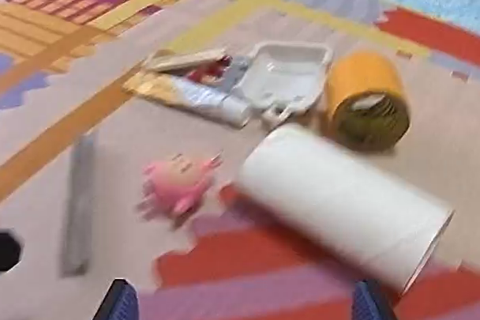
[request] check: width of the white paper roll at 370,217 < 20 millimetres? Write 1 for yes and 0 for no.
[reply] 0
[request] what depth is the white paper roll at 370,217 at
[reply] Around 21.2 centimetres.
